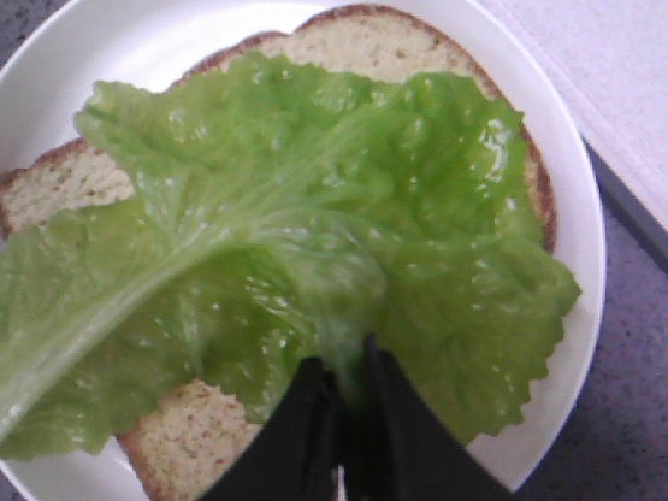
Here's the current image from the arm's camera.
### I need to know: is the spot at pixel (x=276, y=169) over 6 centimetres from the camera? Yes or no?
yes

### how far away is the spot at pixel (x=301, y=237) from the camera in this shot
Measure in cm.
12.4

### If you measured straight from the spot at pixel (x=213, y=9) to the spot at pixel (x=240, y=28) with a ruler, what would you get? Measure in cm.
1.0

